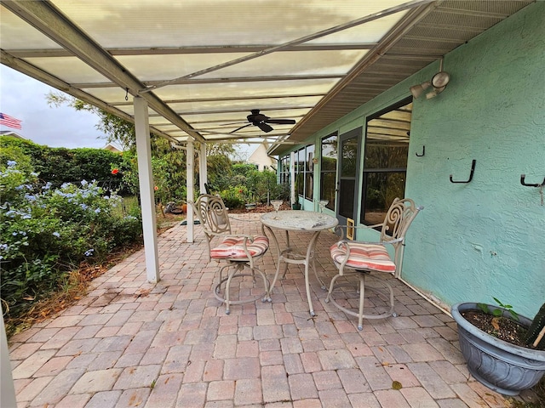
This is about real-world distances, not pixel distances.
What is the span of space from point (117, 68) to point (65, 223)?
90.5 inches

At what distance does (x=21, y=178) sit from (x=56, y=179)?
23.5ft

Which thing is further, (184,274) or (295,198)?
(295,198)

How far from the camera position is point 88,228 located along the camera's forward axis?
3195mm

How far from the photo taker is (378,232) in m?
3.21

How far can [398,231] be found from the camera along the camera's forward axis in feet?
6.79

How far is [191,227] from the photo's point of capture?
420 centimetres

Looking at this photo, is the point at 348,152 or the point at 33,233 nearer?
the point at 33,233

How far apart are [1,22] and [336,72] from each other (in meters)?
2.51

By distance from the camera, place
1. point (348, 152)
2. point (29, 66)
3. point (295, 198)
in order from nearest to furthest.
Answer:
point (29, 66) → point (348, 152) → point (295, 198)

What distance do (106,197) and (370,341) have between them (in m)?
4.51

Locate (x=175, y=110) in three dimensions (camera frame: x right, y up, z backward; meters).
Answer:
(-1.41, 1.36, -3.22)

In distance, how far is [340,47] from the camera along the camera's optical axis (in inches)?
69.2

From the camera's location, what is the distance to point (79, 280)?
2537mm

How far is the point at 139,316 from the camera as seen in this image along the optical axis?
2.00 m

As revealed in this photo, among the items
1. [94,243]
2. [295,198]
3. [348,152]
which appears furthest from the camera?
[295,198]

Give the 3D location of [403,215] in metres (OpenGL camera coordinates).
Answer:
(1.22, -0.11, -2.05)

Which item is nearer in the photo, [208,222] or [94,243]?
[208,222]

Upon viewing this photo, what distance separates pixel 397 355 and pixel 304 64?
98.2 inches

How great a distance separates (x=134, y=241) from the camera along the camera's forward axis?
407 cm

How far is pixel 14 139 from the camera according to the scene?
6699 millimetres

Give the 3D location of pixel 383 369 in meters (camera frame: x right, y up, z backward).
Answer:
(0.73, -1.08, -1.44)

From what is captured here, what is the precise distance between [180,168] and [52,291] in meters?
7.44
